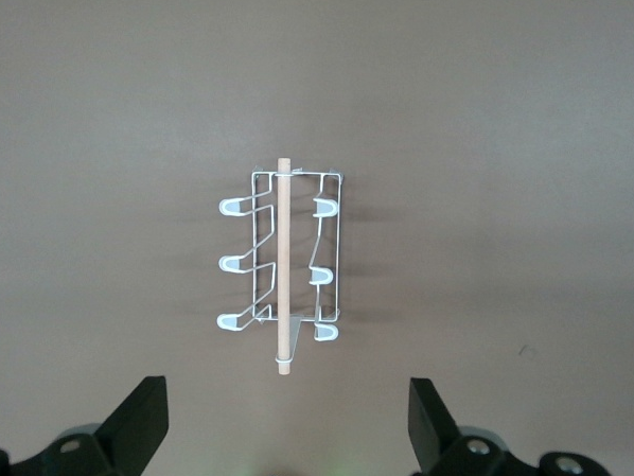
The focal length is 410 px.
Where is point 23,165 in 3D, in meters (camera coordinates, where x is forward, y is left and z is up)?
(0.634, 0.457, 0.112)

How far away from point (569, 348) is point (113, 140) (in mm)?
781

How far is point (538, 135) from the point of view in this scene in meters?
0.60

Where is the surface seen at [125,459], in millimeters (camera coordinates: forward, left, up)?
(117, 56, -65)

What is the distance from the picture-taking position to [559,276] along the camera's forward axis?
629 mm

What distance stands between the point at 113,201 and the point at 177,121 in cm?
16.2

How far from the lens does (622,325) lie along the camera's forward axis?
2.088ft

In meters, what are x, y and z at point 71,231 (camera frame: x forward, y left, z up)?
(0.647, 0.391, 0.010)

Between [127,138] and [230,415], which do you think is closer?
[127,138]

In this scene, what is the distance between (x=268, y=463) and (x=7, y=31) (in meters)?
0.79

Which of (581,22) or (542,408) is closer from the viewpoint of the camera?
(581,22)

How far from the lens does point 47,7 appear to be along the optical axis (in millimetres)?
600

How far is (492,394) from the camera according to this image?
0.66 metres

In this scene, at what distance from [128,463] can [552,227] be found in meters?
0.65

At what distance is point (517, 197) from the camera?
24.20 inches

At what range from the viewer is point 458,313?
64.3 centimetres

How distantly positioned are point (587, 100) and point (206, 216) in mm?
586

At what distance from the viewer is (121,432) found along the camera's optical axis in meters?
0.11

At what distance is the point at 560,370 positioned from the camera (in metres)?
0.65

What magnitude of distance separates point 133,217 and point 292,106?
0.30m
